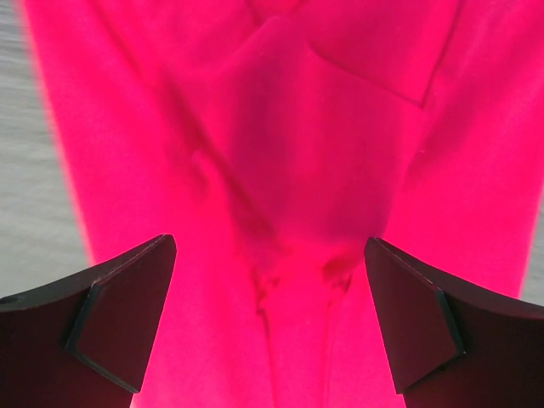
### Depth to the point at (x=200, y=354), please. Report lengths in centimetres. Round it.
21 centimetres

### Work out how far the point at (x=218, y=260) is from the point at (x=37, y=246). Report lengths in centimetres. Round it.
12 centimetres

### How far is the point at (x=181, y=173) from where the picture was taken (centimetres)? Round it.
18 centimetres

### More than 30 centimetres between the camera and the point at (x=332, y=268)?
no

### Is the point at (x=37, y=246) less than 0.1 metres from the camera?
no

